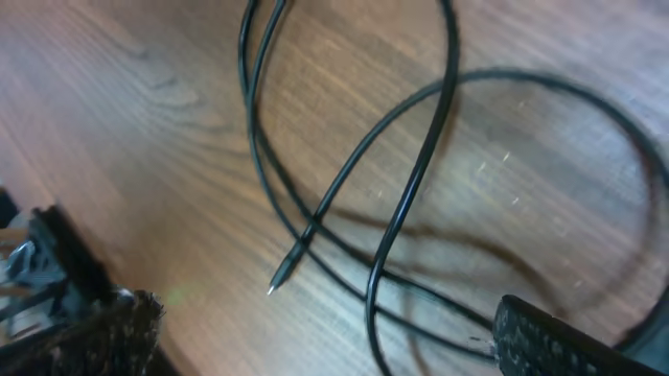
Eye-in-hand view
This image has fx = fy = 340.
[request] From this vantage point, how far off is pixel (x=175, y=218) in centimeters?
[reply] 25.8 centimeters
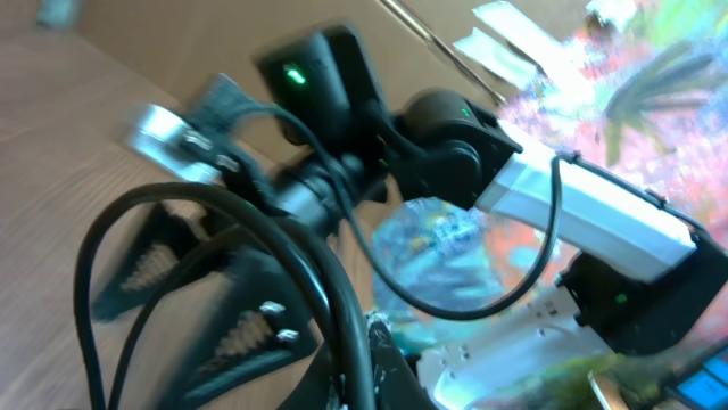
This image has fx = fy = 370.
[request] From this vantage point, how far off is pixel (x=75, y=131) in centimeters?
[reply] 57.8 centimeters
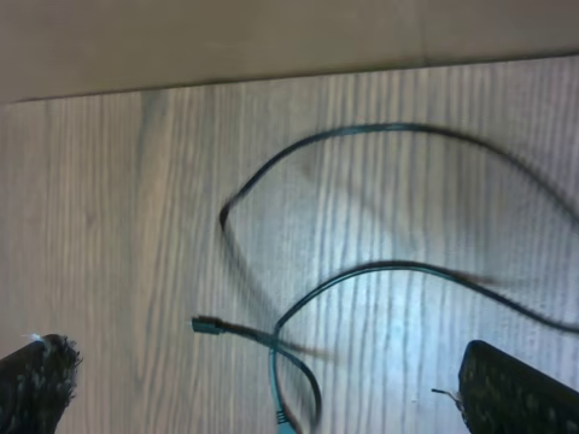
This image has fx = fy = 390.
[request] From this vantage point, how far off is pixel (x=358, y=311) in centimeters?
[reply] 27.1 centimeters
